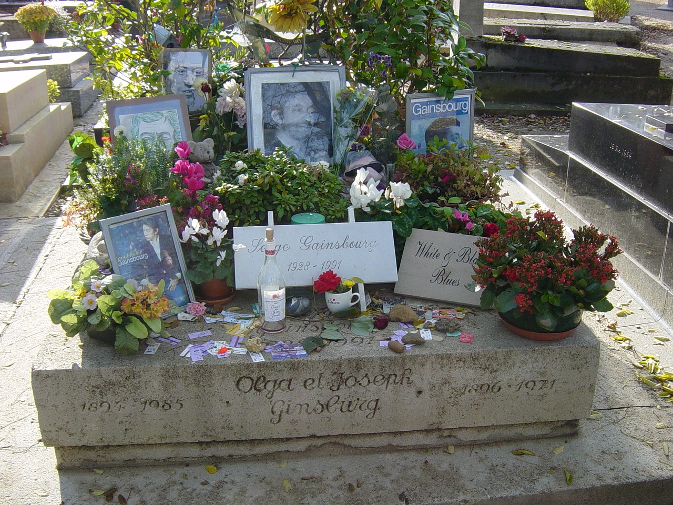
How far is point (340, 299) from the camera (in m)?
2.654
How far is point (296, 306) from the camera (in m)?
2.680
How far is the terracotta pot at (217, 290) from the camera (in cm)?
282.6
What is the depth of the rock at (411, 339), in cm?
248.8
